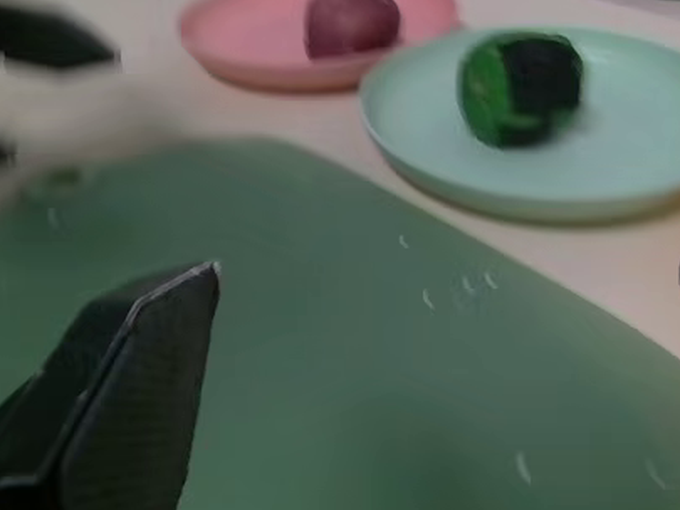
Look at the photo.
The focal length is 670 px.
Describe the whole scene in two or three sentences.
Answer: A blurry close-up shows a pale tabletop partly covered by a smooth green surface with a few small light marks on it. Toward the back are a pink plate with a dark reddish-purple item and a pale green plate with a green and black rounded item. Dark gripper parts show along the left side.
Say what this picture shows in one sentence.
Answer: It shows a blurry gripper's-eye view of a green surface on a pale table, with two pastel plates that each hold a rounded item.
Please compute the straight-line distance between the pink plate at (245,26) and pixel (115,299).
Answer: Best guess: 45.9 cm.
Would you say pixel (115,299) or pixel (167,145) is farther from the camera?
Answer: It would be pixel (167,145).
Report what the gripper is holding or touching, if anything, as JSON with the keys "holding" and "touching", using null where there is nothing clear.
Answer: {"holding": null, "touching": null}
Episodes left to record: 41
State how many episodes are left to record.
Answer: 41 episodes
